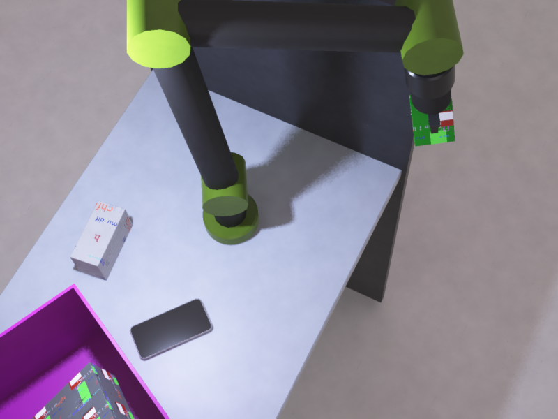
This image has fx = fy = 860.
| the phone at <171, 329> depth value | 1.60 m |
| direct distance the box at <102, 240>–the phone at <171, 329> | 0.21 m |
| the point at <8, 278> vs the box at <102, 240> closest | The box at <102, 240> |
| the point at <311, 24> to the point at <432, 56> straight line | 0.17 m |
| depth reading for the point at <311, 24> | 1.13 m |
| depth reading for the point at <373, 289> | 2.38 m |
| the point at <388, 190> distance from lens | 1.72 m |
